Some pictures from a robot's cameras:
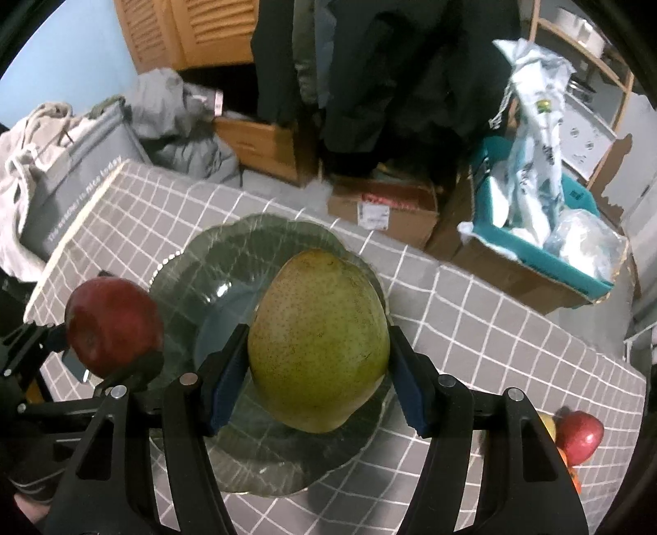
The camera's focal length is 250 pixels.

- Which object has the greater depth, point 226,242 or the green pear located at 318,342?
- point 226,242
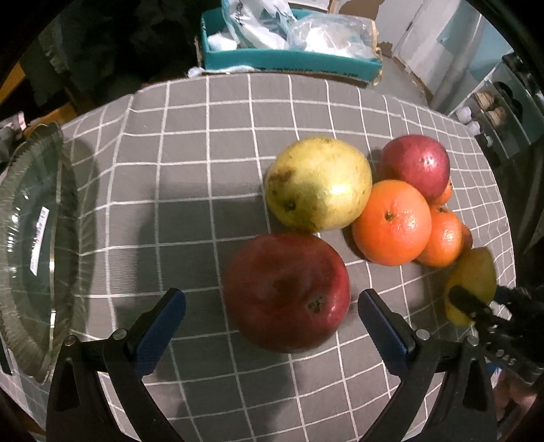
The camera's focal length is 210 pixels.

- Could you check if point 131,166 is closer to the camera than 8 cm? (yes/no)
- no
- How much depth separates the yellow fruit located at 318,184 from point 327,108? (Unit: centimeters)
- 8.1 cm
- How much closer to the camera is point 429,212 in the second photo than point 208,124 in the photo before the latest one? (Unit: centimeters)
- 58.3 cm
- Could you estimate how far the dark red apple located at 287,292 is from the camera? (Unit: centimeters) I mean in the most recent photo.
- 8.9 cm
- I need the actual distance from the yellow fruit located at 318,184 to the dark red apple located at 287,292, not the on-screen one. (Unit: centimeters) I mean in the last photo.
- 5.6 cm
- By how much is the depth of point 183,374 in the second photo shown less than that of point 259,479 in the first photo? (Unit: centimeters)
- 5.3 cm
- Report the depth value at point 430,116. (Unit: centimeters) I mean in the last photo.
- 22.0 cm
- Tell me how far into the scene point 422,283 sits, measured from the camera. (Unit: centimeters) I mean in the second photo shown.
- 16.9 cm
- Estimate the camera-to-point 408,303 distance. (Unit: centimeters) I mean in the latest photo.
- 16.1 cm
